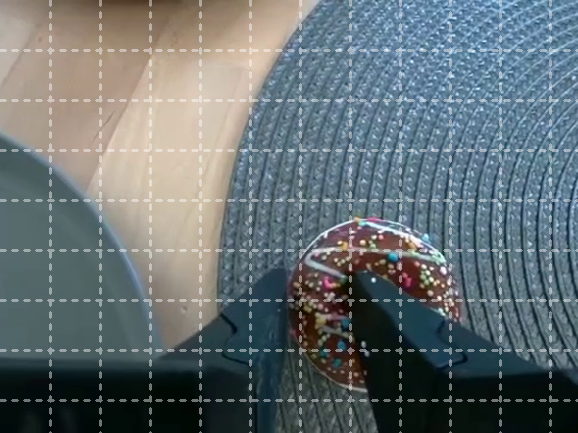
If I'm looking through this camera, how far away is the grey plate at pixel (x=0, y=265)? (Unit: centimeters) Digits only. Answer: 11.7
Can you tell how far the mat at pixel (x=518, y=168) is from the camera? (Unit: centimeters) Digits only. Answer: 14.0
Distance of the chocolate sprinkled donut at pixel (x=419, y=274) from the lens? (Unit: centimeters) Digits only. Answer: 10.3
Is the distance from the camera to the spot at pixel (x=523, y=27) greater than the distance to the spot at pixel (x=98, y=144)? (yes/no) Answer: Yes.
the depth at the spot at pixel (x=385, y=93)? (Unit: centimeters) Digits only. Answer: 14.6
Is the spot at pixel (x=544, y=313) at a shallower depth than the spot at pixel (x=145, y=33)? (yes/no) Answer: Yes.
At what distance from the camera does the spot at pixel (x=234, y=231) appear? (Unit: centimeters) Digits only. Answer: 12.7
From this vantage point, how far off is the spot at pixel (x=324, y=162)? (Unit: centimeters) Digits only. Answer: 13.6
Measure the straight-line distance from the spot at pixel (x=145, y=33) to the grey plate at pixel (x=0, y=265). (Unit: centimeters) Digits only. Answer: 9.8
